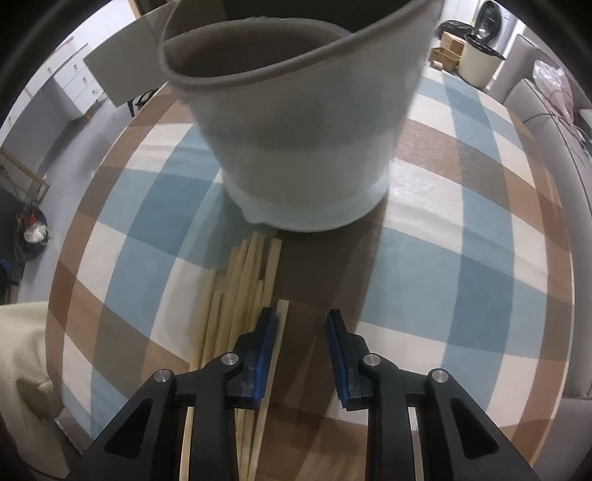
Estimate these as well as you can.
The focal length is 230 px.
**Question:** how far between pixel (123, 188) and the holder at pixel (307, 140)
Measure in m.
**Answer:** 0.190

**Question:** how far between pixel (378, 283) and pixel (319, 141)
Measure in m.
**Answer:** 0.089

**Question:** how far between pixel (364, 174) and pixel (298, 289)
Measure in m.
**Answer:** 0.070

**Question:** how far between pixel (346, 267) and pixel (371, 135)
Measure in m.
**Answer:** 0.077

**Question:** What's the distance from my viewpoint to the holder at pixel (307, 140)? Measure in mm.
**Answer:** 67

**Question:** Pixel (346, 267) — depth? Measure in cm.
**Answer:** 13.0

